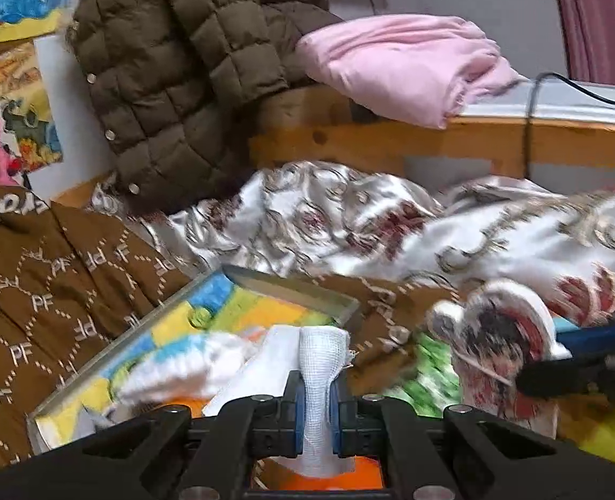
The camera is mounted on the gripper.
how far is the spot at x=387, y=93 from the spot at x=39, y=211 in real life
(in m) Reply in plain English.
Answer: That's roughly 0.599 meters.
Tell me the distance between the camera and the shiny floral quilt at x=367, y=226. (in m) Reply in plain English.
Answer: Roughly 0.558 meters from the viewpoint.
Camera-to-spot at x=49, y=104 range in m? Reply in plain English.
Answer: Depth: 0.899 meters.
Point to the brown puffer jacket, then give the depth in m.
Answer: x=173, y=54, 0.713 meters
